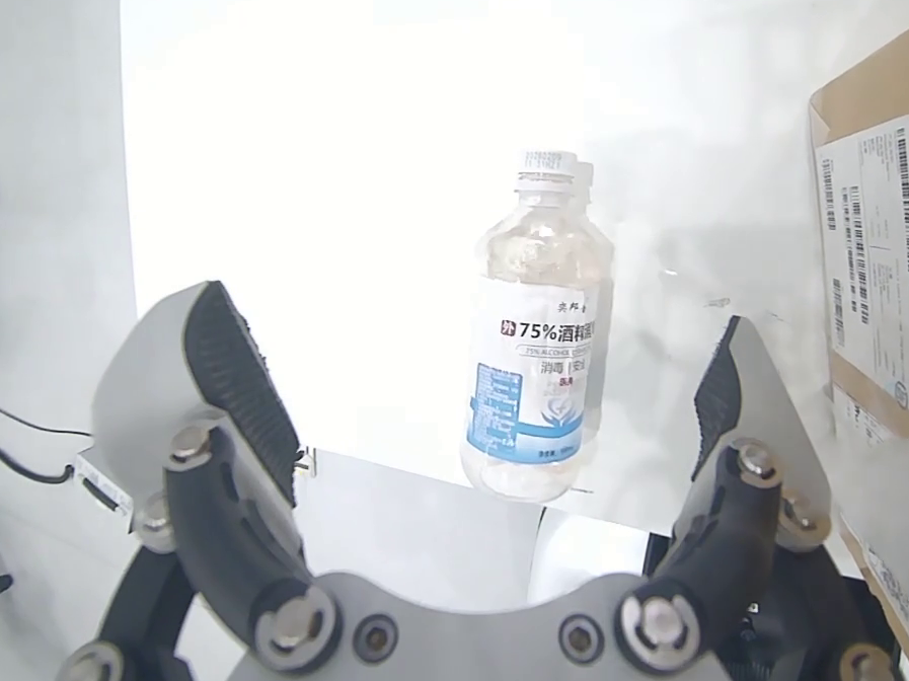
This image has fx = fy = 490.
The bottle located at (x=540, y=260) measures 61 millimeters across.
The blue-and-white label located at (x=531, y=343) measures 55 millimeters across.
